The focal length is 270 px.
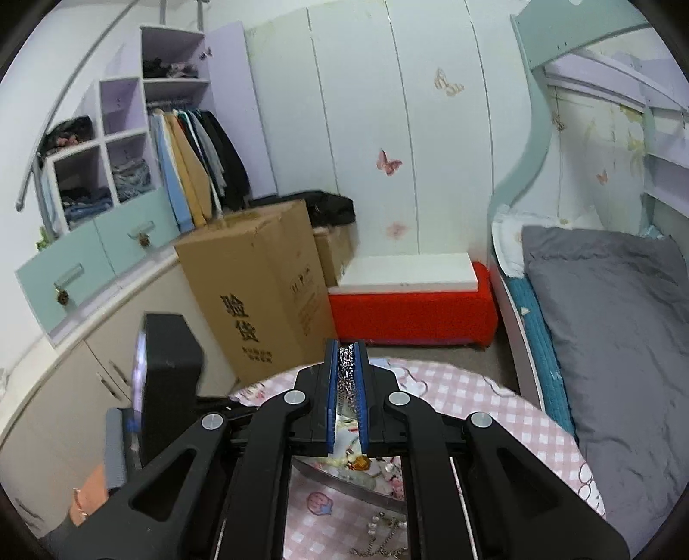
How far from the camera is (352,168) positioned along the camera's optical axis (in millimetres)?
1241

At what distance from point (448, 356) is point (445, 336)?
11.0 centimetres

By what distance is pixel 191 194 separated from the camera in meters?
0.954

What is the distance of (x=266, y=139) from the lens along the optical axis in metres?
1.252

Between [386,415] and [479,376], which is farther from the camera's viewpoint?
[479,376]

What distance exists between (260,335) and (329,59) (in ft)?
4.268

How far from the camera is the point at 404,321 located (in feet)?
3.851

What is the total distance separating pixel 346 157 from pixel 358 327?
83.5cm

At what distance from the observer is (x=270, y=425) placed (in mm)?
64

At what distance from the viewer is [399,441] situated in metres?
0.065

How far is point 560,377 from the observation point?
499 millimetres

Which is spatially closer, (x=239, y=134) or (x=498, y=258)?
(x=498, y=258)

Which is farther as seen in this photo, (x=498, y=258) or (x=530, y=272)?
(x=498, y=258)

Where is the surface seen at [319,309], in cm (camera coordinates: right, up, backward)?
(-9.7, -11.7, -108.3)

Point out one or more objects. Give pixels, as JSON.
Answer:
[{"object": "pearl-and-chain necklace", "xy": [383, 532]}]

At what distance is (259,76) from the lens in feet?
3.488

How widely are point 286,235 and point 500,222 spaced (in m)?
0.983

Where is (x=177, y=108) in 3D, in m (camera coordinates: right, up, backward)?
(-0.915, 0.943, -1.021)
